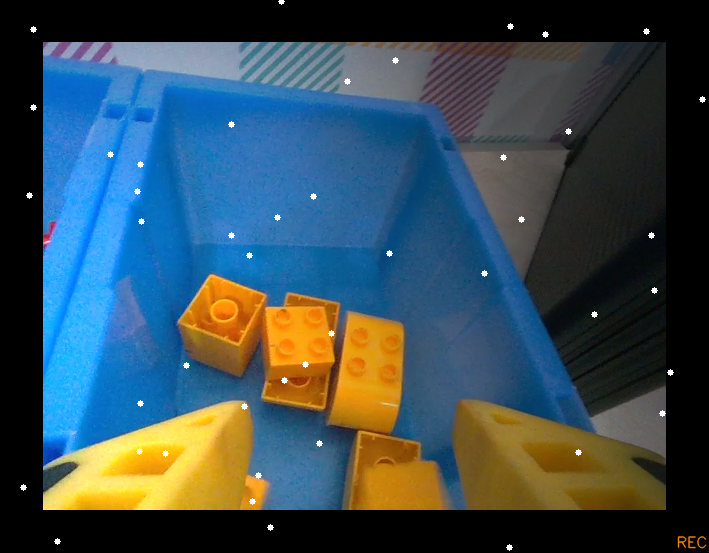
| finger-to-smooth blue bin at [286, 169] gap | 17.1 centimeters |
